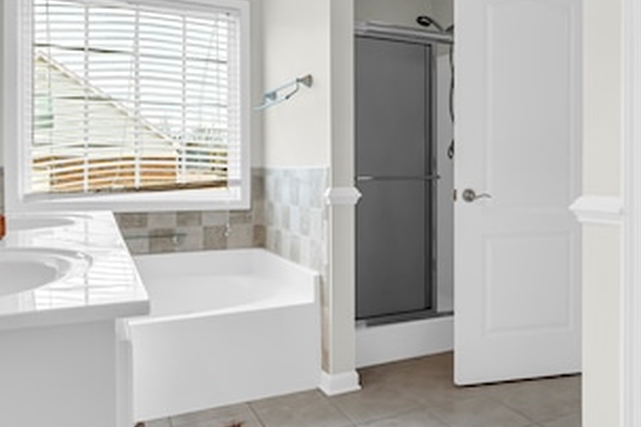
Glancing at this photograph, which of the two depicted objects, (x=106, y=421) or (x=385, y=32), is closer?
(x=106, y=421)

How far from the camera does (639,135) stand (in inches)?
54.9

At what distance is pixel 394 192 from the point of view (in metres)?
3.48

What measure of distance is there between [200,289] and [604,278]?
2.38 metres

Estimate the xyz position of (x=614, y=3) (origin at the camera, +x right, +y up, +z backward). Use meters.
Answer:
(0.80, 0.57, -1.46)

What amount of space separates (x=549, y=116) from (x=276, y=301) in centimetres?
162

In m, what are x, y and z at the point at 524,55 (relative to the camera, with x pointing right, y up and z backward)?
(0.97, 0.75, -2.60)

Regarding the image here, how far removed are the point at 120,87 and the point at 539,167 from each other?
2.41 meters

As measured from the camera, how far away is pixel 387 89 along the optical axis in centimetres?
342

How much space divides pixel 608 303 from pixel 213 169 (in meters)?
2.68

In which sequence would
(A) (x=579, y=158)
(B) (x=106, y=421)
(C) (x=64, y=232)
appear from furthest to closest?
1. (A) (x=579, y=158)
2. (C) (x=64, y=232)
3. (B) (x=106, y=421)

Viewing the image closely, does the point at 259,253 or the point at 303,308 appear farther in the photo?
the point at 259,253

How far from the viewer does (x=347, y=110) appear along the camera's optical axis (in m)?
2.75

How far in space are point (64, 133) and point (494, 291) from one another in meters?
2.51

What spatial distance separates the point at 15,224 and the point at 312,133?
1.44 m

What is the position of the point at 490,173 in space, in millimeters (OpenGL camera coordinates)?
(810, 191, -2631)

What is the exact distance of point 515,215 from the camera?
2662 millimetres

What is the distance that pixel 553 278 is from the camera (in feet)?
8.95

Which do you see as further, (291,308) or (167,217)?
(167,217)

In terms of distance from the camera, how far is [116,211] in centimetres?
342

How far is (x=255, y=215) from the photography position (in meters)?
3.74

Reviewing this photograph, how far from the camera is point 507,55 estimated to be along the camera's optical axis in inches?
102

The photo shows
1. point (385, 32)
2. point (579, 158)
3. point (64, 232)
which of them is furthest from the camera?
point (385, 32)
